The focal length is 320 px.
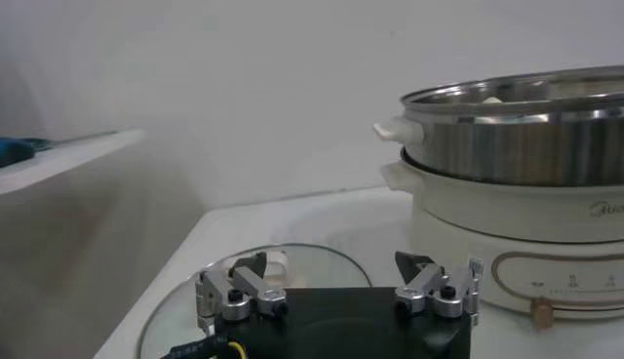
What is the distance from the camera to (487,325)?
1.068ft

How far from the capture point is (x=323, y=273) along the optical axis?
445 mm

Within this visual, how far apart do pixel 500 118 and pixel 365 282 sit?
9.89 inches

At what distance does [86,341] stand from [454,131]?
1053 mm

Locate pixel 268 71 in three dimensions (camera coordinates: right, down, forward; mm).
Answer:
(-96, -229, 661)

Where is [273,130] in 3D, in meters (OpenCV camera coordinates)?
(-0.091, -0.114, 0.699)

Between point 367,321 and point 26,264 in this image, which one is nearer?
point 367,321

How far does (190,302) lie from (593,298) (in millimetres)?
446

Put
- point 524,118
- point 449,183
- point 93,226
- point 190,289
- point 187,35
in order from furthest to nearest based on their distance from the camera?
point 93,226 > point 187,35 > point 190,289 > point 449,183 > point 524,118

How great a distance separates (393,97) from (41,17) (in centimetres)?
71.8

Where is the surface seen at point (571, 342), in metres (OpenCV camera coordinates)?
(0.238, 0.148, 0.294)

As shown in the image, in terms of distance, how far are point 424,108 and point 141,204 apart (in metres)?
0.68

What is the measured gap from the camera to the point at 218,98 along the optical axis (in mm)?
676

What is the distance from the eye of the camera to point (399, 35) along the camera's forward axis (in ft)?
2.11

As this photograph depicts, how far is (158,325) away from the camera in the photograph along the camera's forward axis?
39.2 cm

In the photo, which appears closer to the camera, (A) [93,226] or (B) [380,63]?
(B) [380,63]

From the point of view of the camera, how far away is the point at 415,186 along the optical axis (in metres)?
0.37

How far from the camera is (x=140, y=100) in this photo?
0.68 metres

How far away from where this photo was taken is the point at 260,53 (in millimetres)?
650

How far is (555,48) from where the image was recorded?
2.144ft

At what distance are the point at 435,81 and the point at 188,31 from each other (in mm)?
515

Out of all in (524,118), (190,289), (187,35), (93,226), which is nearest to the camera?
(524,118)

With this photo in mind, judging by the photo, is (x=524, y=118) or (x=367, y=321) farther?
(x=524, y=118)
